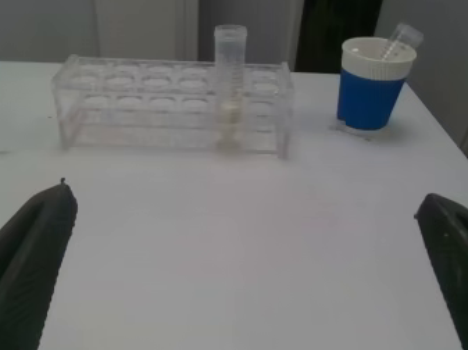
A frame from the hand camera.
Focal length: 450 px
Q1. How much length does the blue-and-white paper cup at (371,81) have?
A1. Around 10.3 cm.

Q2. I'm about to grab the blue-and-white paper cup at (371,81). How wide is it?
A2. Around 6.4 cm.

